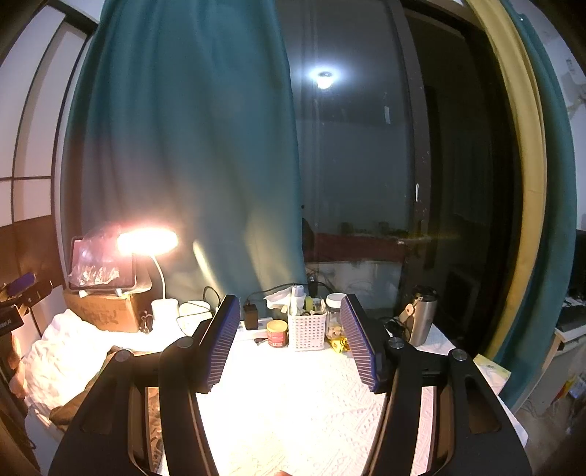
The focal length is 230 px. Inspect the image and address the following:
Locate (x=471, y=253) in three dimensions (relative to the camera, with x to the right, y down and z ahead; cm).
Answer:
(68.1, 5.2, 64.6)

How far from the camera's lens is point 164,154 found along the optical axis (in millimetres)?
494

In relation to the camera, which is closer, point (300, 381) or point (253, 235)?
point (300, 381)

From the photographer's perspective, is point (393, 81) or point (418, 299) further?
point (393, 81)

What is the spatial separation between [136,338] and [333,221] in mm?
700

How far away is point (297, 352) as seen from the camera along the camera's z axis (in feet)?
1.81

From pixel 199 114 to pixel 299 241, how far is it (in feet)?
1.29

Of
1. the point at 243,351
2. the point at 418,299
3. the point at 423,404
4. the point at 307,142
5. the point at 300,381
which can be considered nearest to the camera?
the point at 423,404

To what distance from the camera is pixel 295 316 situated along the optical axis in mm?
536

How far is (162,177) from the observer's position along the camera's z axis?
519mm

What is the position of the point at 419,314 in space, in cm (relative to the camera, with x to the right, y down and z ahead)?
(33.8, 19.5, 49.8)

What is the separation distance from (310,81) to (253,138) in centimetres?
31.9

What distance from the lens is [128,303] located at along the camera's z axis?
50.8 centimetres

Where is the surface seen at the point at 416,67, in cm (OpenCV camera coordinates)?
(44.3, -59.9, 51.8)

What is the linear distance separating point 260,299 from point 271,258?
137mm

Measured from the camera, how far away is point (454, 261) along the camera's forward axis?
0.66 metres

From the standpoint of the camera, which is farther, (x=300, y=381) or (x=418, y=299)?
(x=418, y=299)

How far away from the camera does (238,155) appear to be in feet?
1.54

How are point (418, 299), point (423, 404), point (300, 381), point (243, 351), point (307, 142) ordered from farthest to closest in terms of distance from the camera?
point (307, 142) → point (243, 351) → point (418, 299) → point (300, 381) → point (423, 404)

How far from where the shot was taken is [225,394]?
0.39 metres

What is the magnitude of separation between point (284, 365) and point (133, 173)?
66.8cm

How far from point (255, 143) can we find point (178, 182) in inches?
8.65

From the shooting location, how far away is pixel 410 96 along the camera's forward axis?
554mm
